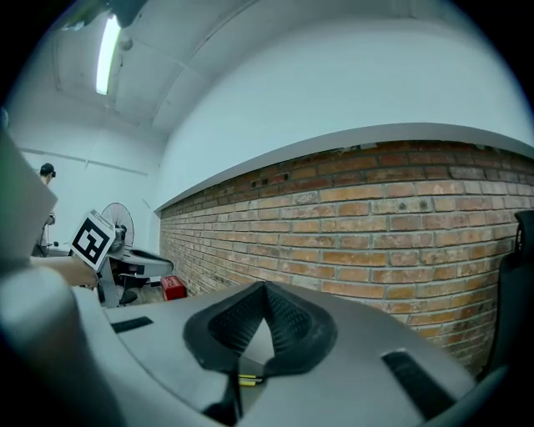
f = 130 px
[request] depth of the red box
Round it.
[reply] around 95 centimeters
